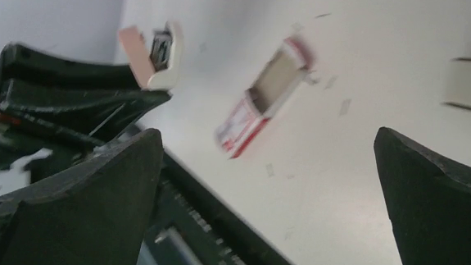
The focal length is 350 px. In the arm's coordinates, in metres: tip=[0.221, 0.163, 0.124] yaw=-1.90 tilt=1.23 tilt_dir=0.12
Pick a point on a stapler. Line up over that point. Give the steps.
Stapler: pixel (156, 52)
Spot straight below the gripper: (416, 134)
Gap right in the picture ≈ -0.163 m
Gap up in the picture ≈ 0.068 m
Picture right, in the arm's axes = (cos(yaw), sin(yaw)) = (cos(-1.90), sin(-1.90)) = (-0.323, -0.946)
Picture up, in the arm's axes = (-sin(yaw), cos(yaw)) = (0.946, -0.323)
Move = gap right × picture right + gap up × picture up = -0.163 × (-0.323, -0.946) + 0.068 × (0.946, -0.323) = (0.117, 0.132) m
Target = tip + move = (0.221, 0.163) + (0.117, 0.132) = (0.338, 0.295) m
Distance to move = √(0.117² + 0.132²) = 0.176 m
Lined up to begin with (within 0.02 m)? 0.176 ≥ 0.02, so no
